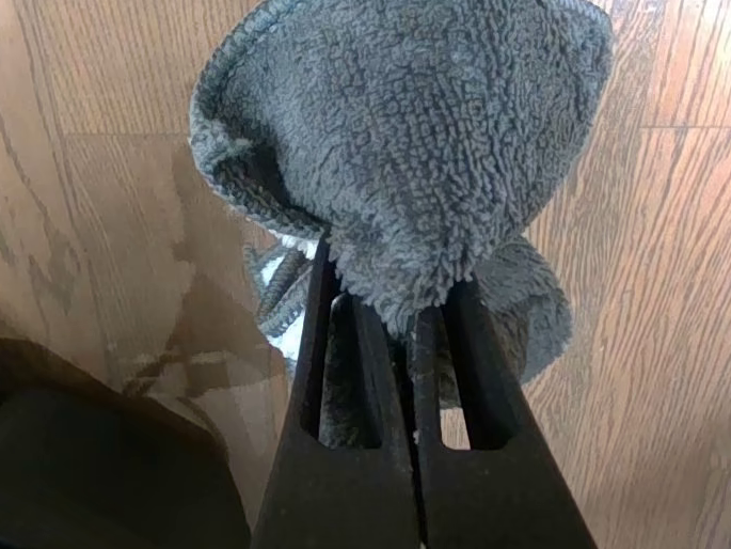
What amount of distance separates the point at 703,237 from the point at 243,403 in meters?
0.367

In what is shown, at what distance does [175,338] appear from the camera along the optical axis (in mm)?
525

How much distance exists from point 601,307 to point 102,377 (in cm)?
39.2

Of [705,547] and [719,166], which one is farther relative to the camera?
[705,547]

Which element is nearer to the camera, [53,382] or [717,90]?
[717,90]

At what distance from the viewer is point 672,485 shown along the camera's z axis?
0.629 m

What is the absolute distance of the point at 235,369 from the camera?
540 mm

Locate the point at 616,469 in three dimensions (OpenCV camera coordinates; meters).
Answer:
(0.218, 0.169, 0.618)

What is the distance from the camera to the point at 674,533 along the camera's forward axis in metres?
0.661

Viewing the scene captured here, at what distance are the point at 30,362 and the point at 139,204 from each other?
17.4cm

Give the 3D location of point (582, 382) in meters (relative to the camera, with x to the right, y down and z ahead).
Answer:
(0.173, 0.086, 0.569)

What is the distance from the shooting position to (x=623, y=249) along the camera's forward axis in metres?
0.506

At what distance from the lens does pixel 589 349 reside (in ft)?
1.808

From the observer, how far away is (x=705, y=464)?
2.018 feet

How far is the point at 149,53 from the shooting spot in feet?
1.370

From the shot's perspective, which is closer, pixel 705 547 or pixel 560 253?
pixel 560 253

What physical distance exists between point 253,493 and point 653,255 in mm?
384
